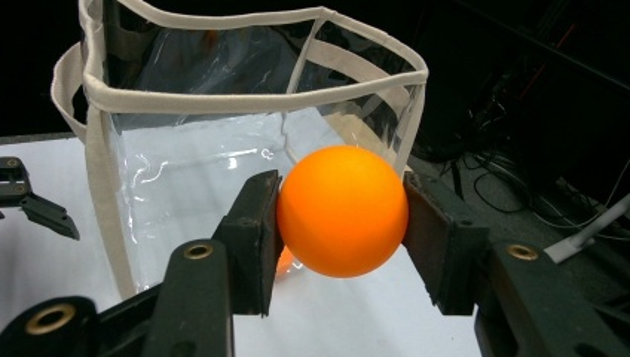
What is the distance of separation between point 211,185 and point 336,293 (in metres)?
0.199

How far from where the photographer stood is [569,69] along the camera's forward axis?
0.829 m

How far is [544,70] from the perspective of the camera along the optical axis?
5.144ft

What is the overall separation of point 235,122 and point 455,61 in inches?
47.01

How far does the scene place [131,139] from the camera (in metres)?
0.417

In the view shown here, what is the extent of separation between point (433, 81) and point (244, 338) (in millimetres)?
1411

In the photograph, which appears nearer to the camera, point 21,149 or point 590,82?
point 21,149

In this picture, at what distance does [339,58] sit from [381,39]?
0.051 meters

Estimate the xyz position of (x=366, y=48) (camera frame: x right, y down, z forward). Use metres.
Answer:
(0.056, -0.140, 0.349)

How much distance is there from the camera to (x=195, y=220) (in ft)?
1.179

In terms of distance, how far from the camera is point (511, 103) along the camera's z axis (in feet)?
5.625

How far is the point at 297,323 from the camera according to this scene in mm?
303

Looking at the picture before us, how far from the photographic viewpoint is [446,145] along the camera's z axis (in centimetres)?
163.6

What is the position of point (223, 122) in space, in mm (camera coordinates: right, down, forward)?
(-139, -84, 494)

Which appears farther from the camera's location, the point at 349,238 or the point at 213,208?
the point at 213,208

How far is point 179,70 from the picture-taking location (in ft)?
0.996

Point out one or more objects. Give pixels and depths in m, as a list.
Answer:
- held ball (343,211): 0.074 m

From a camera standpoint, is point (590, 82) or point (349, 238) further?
point (590, 82)
